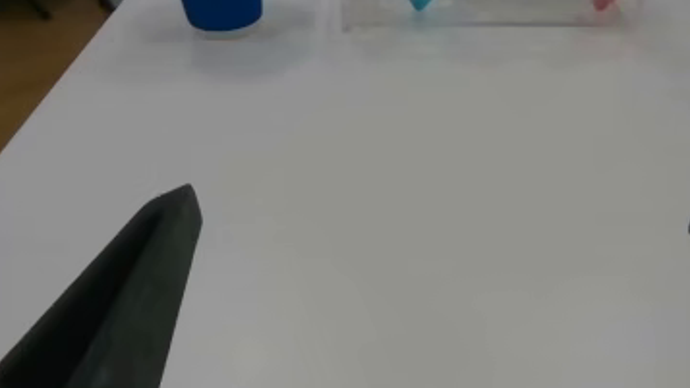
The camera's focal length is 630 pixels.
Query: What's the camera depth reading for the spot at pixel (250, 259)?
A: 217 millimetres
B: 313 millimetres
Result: B
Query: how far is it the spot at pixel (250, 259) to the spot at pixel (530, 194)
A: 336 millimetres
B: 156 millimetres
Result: B
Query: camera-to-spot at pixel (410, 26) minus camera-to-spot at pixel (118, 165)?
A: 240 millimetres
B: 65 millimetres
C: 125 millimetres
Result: C
